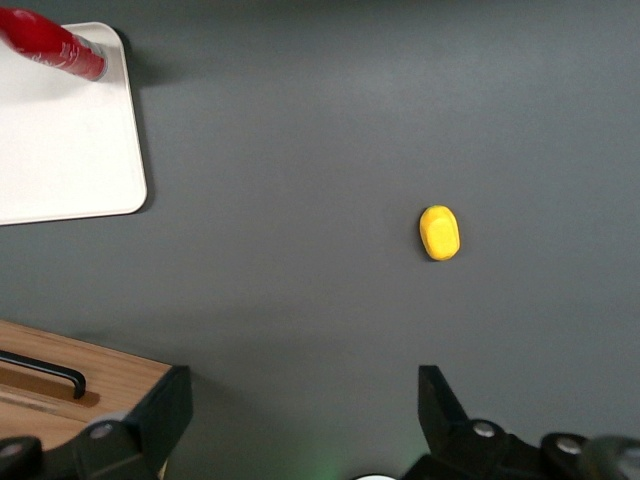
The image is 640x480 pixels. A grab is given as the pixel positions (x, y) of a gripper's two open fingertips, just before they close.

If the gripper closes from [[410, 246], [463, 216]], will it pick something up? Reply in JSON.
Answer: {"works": true}

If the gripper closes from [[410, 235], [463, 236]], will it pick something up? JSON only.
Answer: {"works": true}

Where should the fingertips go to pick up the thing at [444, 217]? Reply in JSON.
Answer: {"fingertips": [[413, 238], [459, 224]]}

